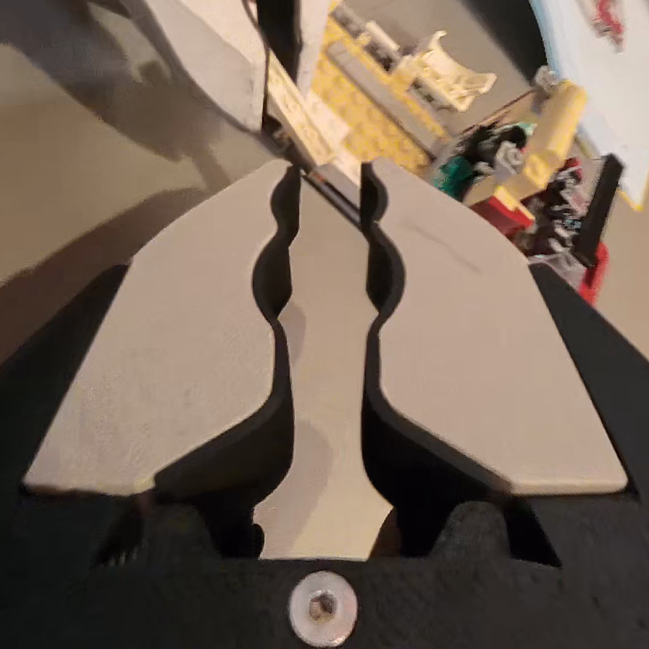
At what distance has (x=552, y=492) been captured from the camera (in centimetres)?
6.8

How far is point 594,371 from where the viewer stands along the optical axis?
0.079m

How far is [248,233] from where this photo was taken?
0.332 ft

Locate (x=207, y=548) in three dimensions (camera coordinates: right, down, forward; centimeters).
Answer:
(-1.1, 2.1, 6.4)

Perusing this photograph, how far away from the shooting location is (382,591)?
0.057 metres

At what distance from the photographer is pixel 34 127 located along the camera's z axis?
16.2 cm

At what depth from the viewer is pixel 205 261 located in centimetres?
9.6

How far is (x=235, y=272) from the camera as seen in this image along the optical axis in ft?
0.309

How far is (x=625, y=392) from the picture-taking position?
0.250ft

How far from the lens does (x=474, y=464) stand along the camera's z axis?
0.229 ft
